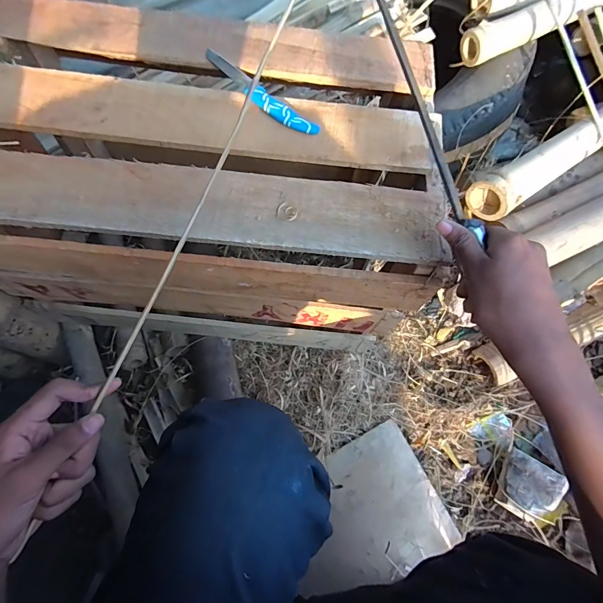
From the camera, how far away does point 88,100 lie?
1.365 ft

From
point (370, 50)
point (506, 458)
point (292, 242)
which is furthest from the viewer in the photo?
point (506, 458)

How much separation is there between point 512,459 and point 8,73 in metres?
0.942

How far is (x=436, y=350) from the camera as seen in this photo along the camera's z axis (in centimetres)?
75.4

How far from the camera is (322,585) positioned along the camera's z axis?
0.638 meters

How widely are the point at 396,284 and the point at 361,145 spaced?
168 mm

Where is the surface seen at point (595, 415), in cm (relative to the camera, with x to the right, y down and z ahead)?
(20.6, 8.0, 25.3)

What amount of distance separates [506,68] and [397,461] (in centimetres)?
75.8

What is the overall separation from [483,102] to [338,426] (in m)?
0.649

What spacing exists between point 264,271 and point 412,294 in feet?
0.549

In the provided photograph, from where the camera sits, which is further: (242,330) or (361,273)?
(242,330)

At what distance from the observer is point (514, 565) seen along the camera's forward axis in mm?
312

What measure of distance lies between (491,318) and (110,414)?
0.678 m

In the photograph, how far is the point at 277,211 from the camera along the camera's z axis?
376 mm

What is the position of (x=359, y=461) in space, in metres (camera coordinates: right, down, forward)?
(0.110, 0.299, 0.676)

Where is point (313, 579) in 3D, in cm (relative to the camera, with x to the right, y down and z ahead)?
(2.1, 49.8, 64.6)

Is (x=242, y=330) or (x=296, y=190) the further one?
(x=242, y=330)

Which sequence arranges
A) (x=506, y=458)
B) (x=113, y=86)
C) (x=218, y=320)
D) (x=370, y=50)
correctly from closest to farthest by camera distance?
(x=113, y=86) → (x=370, y=50) → (x=218, y=320) → (x=506, y=458)

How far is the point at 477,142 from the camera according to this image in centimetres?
71.1

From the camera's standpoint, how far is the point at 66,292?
524 mm

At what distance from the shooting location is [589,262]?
26.59 inches

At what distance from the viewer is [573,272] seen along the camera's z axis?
668mm

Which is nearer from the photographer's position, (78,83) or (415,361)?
(78,83)
